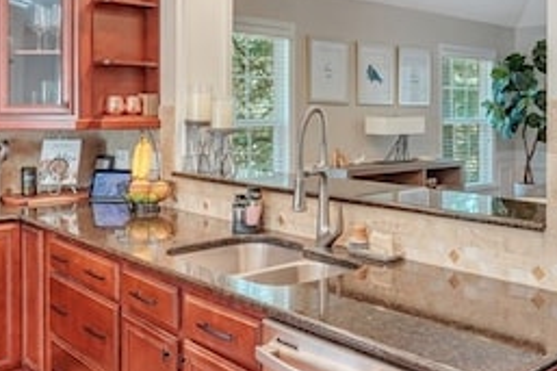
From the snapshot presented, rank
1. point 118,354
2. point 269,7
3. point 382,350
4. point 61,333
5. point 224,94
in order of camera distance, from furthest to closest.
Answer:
point 269,7 > point 224,94 > point 61,333 > point 118,354 > point 382,350

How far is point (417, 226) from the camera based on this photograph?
227 cm

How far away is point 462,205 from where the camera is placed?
88.5 inches

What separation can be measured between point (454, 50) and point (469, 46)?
0.96 ft

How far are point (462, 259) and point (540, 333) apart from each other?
60cm

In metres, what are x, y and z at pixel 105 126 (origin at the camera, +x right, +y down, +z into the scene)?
(-0.91, -0.33, 3.71)

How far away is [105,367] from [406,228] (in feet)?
4.38

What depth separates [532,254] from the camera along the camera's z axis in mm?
1877

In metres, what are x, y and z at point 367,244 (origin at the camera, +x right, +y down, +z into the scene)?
(0.34, 0.21, 2.43)

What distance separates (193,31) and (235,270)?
4.84 ft

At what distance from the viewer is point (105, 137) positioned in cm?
424

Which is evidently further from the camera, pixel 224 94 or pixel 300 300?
pixel 224 94

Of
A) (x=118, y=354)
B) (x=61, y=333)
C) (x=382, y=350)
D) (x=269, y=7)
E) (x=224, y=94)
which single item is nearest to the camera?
(x=382, y=350)

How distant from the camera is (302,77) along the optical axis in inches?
218

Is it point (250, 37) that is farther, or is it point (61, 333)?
point (250, 37)

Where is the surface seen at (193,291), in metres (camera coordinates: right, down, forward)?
(-0.25, 0.33, 2.22)

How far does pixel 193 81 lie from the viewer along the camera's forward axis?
3666 millimetres

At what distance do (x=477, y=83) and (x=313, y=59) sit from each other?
8.72ft

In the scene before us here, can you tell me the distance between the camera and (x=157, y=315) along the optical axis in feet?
7.91

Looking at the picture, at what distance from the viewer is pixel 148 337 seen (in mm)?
2468

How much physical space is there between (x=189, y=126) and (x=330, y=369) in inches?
89.4

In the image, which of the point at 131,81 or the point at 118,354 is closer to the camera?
the point at 118,354

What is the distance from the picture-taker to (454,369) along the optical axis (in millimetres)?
1355
